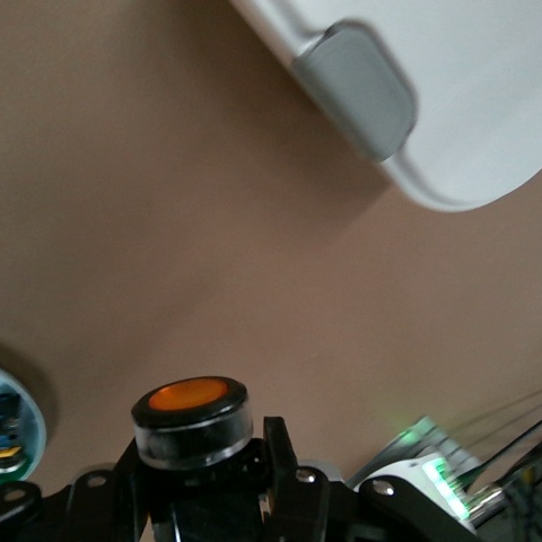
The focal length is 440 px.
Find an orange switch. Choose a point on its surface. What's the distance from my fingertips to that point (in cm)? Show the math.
Where the fingertips would meet: at (214, 441), depth ~ 16.4 cm
Orange switch: at (192, 420), depth ~ 12.1 cm
Ahead = object depth - fingertip depth = 12.1 - 16.4 = -4.3 cm
Right of the fingertips ~ -0.3 cm
Down from the fingertips ~ -2.2 cm
Distance = sqrt(ahead**2 + right**2 + down**2) = sqrt((-4.3)**2 + (-0.3)**2 + (-2.2)**2) = 4.8 cm
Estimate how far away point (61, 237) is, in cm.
34.3
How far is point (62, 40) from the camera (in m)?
0.286
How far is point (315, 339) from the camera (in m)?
0.458
